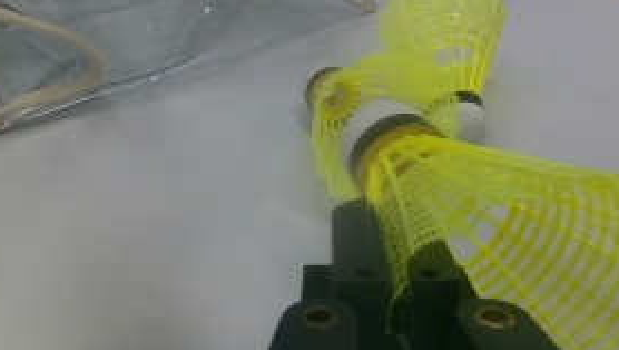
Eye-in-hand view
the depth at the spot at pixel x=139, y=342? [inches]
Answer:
7
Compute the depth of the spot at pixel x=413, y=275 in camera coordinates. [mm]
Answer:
77
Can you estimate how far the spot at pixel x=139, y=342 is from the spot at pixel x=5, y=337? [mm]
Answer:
49
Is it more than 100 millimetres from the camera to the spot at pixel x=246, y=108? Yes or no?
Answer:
Yes.
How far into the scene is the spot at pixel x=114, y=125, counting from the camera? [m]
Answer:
0.26
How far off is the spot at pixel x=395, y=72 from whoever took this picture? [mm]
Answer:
207
